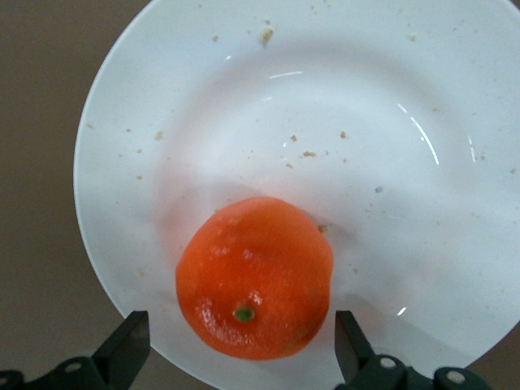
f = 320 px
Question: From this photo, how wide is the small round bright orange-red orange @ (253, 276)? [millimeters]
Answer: Roughly 69 mm

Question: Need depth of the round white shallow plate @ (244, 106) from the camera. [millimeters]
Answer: Roughly 153 mm

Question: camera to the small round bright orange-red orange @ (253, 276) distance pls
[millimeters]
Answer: Roughly 126 mm

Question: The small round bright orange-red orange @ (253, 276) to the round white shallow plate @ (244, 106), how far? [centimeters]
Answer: Roughly 8.1 cm

